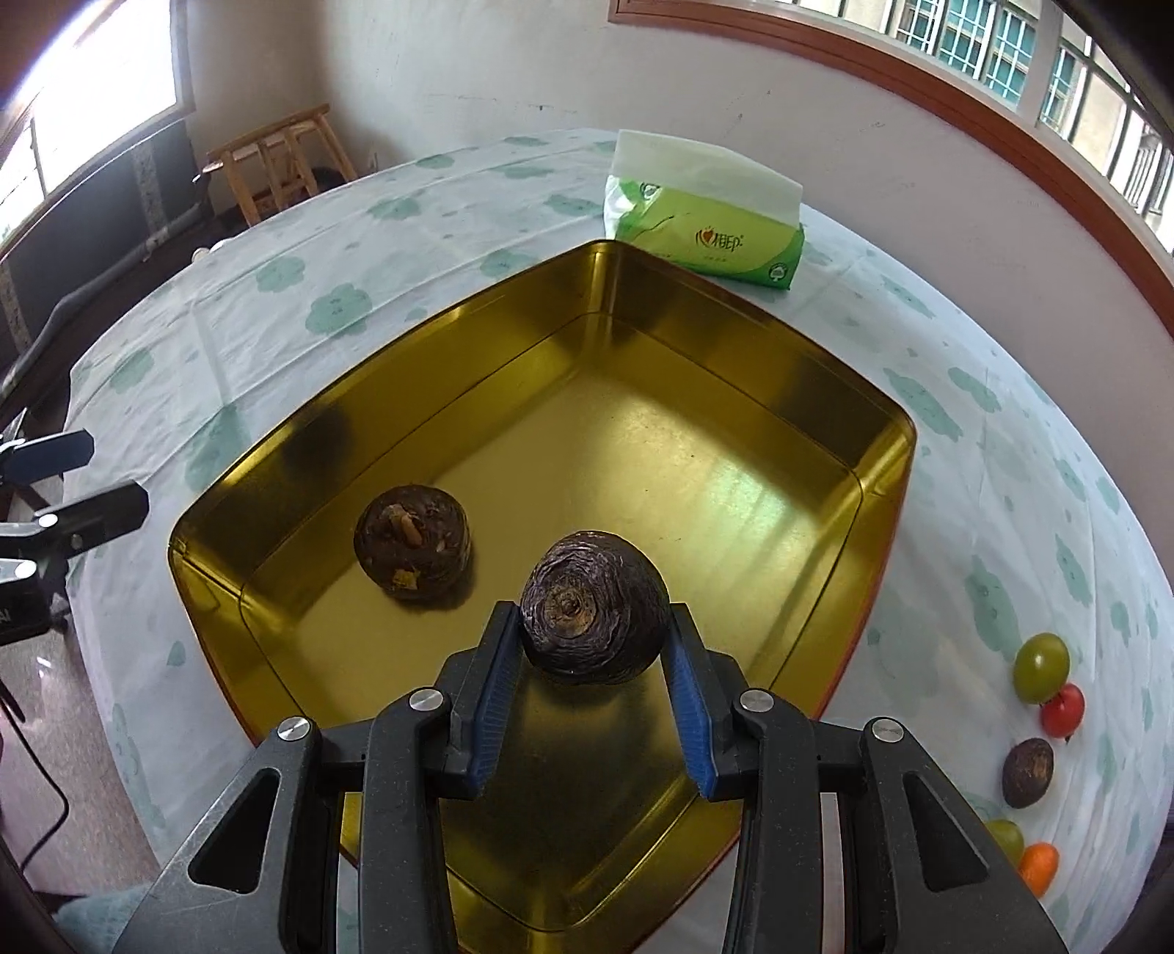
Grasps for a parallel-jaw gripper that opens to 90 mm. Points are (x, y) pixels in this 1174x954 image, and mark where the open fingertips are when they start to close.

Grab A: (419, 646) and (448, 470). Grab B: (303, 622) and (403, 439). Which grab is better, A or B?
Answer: A

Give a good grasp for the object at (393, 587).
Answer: [[347, 592], [493, 506]]

